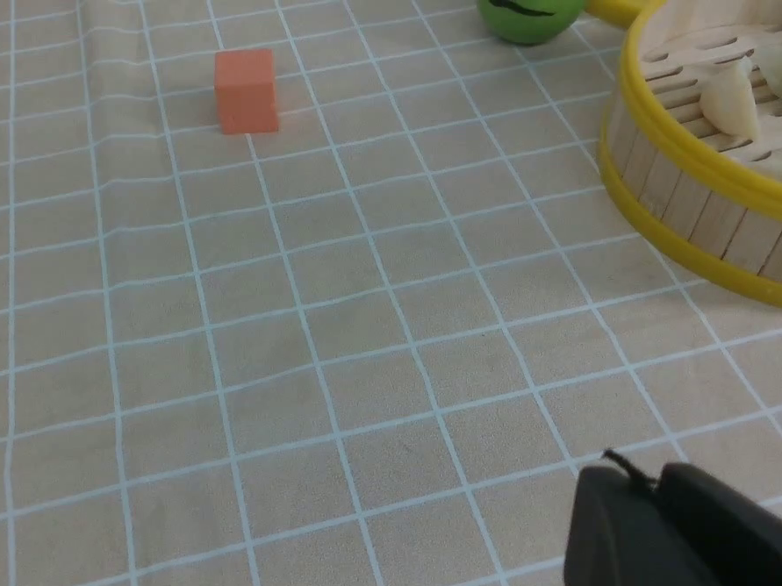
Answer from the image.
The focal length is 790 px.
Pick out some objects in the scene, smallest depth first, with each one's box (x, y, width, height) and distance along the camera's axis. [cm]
1. pale green vegetable: [699, 57, 61, 83], 43.4 cm
2. red block: [214, 49, 65, 85], 46.7 cm

